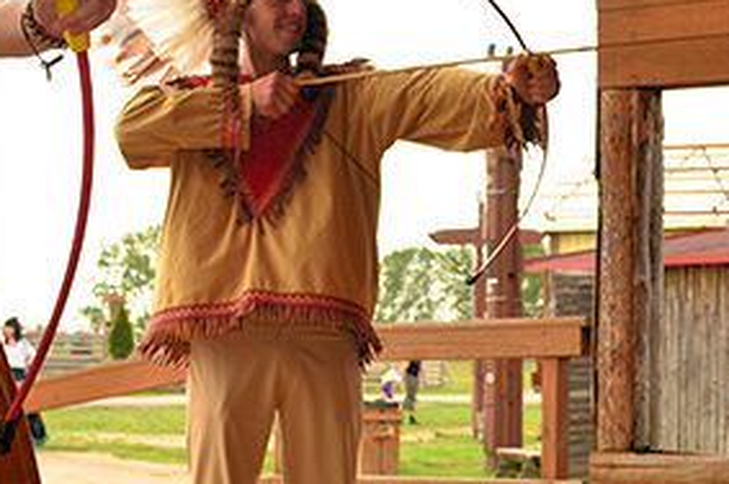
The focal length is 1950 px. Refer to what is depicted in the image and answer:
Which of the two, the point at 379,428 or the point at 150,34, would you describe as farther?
the point at 379,428

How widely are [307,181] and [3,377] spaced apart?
1542mm

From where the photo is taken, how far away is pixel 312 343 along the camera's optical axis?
3566 millimetres

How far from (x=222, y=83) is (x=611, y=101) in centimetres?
166

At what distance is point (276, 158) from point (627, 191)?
1.60 metres

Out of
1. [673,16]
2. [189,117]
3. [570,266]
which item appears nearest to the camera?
[189,117]

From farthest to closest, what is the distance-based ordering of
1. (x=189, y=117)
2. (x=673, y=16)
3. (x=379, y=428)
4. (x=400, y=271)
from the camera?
1. (x=400, y=271)
2. (x=379, y=428)
3. (x=673, y=16)
4. (x=189, y=117)

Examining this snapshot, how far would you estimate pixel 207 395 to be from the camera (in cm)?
361

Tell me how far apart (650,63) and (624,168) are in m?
0.27

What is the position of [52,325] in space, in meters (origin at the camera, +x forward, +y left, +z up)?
(2.18, 0.35, -0.09)

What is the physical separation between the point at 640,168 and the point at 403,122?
1536mm

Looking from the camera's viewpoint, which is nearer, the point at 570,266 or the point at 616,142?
the point at 616,142

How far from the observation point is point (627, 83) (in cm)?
493

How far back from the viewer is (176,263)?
367cm

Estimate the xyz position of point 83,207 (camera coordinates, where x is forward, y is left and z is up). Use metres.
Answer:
(2.19, 0.32, 0.04)

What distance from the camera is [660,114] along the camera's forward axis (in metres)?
5.02

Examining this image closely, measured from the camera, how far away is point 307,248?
11.6ft

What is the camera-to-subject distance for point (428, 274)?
4390 cm

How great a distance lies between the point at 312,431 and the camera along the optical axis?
355cm

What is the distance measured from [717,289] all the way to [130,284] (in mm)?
24333

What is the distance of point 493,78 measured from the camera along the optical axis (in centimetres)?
344

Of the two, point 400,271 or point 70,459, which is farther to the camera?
point 400,271

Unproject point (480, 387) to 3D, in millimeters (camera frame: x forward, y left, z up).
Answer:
(20207, -1186, -1495)
